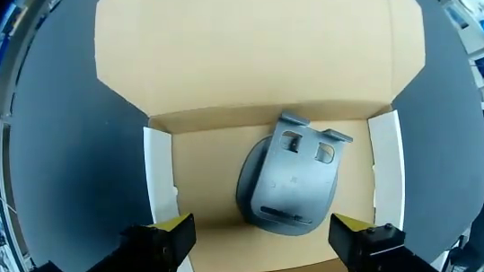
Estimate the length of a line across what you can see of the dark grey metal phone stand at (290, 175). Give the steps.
Physical span ≈ 7.9 cm
Edges: (245, 161), (334, 190)
Apparent span = √((334 − 245)² + (190 − 161)²) = 94 px
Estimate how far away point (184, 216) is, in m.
0.103
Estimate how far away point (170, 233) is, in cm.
7.8
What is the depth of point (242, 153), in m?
0.162
